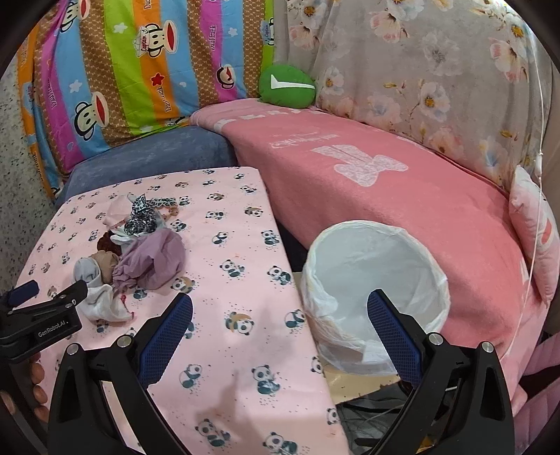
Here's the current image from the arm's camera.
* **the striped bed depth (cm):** can't see any striped bed
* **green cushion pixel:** <287, 87>
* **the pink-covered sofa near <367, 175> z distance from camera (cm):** 47.6
